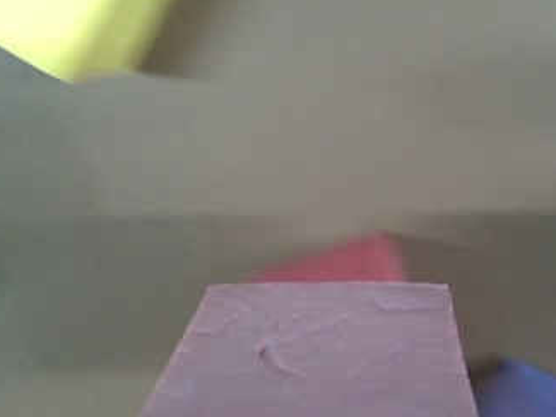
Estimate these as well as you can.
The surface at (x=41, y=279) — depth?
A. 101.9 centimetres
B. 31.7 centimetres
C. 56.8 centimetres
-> B
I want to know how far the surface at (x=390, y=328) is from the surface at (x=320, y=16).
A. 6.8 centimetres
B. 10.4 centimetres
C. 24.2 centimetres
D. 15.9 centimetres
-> D
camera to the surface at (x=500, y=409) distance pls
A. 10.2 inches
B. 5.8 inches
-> A
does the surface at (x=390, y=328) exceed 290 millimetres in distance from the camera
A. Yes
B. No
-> B
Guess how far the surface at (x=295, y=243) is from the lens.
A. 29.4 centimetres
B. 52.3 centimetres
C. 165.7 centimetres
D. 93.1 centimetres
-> A
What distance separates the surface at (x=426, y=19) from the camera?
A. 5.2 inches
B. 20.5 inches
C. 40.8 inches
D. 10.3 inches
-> D
